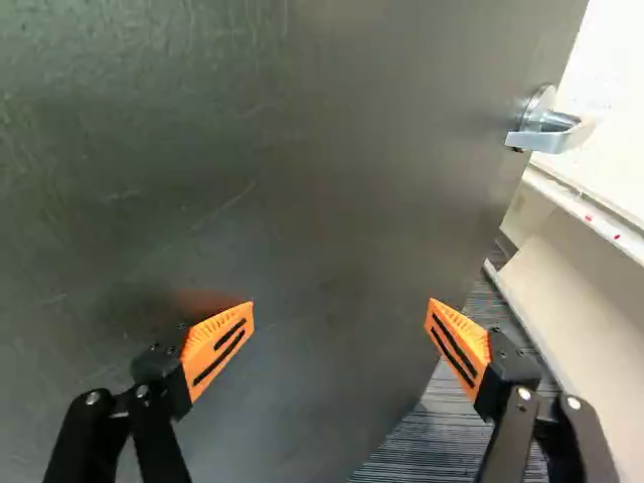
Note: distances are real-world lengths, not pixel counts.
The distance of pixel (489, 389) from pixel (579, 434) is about 1.3 inches.
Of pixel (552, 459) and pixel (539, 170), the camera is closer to pixel (552, 459).
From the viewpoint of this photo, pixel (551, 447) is 3.8 inches away.
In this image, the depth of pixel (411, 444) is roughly 33.3 inches.
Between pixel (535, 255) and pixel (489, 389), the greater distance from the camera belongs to pixel (535, 255).
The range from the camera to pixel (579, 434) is 3.4 inches.
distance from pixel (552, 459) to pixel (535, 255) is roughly 58.2 inches
